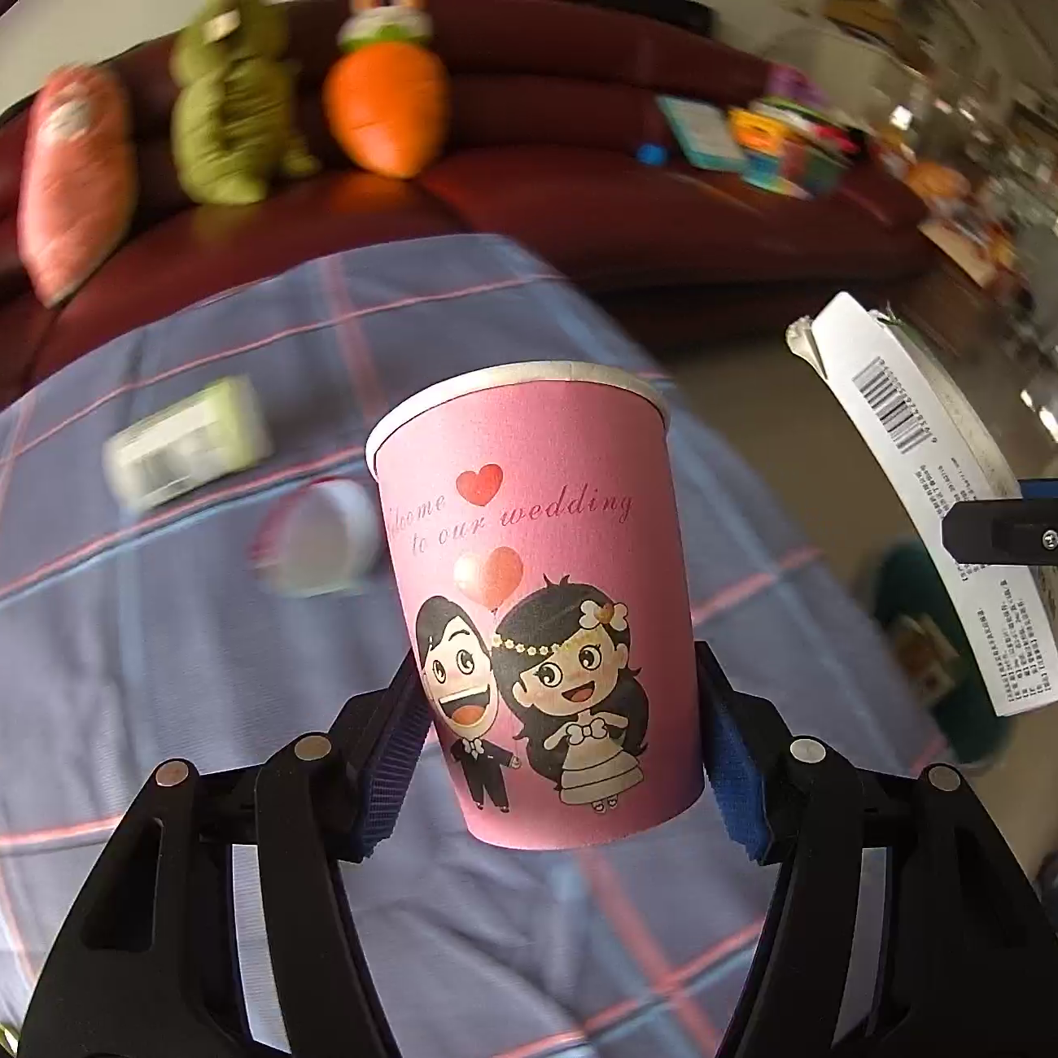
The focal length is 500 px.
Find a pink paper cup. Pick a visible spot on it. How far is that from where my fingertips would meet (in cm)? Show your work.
Where the fingertips would meet: pixel (555, 660), depth ≈ 13.1 cm
Pink paper cup: pixel (539, 587), depth ≈ 8.2 cm
Forward = object depth − fingertip depth = 8.2 − 13.1 = -4.9 cm
Right of the fingertips ≈ -0.3 cm
Down from the fingertips ≈ -2.5 cm
Distance = √(forward² + right² + down²) = √((-4.9)² + (-0.3)² + (-2.5)²) = 5.5 cm
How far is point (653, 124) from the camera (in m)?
1.05
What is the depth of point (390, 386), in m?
0.30
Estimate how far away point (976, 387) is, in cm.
155.7
